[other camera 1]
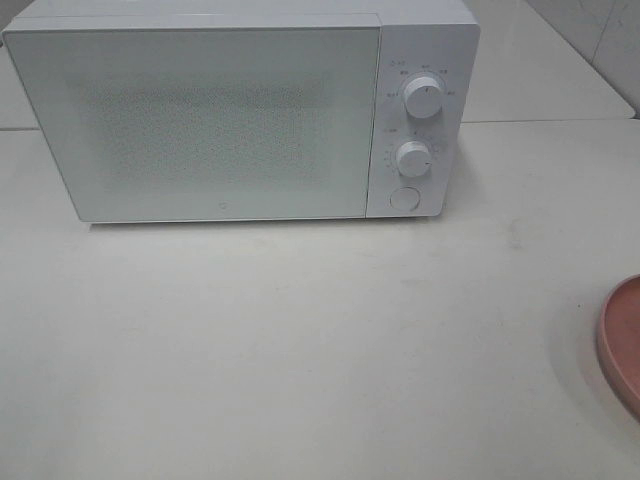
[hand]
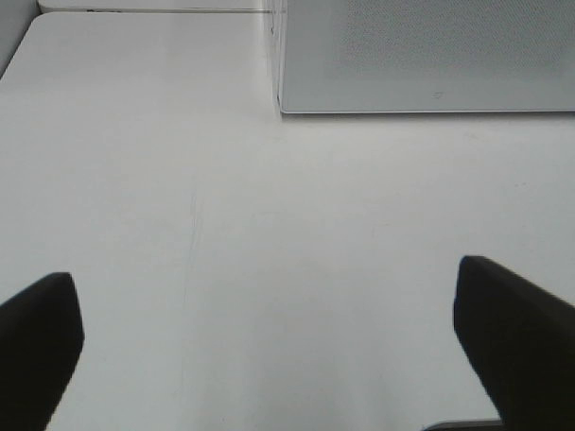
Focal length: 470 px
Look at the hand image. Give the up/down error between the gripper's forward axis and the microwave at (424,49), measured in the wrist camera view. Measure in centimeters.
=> 3.1 cm up.
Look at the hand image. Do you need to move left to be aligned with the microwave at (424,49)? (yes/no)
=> No.
